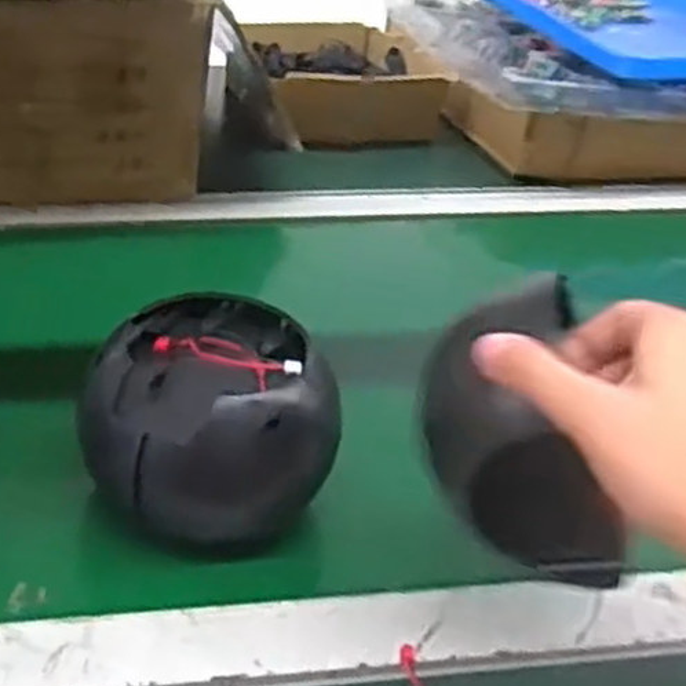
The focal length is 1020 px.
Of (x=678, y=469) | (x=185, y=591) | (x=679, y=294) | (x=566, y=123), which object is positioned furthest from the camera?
(x=679, y=294)

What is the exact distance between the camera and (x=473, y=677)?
1.584 feet

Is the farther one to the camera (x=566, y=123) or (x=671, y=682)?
(x=566, y=123)

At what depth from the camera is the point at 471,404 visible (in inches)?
16.79

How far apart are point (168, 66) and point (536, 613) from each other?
483 mm

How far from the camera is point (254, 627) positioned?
48.1cm

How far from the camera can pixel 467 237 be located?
41.29 inches

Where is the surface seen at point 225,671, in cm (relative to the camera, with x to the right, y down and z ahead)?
(-5.3, 13.8, 46.2)

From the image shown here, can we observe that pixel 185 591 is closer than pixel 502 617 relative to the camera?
No

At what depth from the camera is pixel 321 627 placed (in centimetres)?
48.8

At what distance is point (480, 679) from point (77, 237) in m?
0.54

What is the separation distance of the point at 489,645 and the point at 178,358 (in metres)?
0.20

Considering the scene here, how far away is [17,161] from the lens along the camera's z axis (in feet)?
2.57

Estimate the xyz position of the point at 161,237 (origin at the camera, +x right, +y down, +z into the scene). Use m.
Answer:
(-0.159, -0.093, 0.883)

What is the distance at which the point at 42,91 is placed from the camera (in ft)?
2.48

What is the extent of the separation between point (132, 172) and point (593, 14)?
56.0 centimetres

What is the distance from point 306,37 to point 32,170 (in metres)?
0.45

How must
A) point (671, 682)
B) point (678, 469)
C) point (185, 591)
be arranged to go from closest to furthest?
point (678, 469) < point (671, 682) < point (185, 591)

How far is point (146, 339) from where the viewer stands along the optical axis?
21.04 inches

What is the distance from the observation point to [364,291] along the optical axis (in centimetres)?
104.6

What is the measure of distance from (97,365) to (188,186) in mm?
361

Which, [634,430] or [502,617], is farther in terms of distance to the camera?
[502,617]

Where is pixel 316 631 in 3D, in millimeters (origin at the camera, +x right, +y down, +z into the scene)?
(-15, 126, 485)
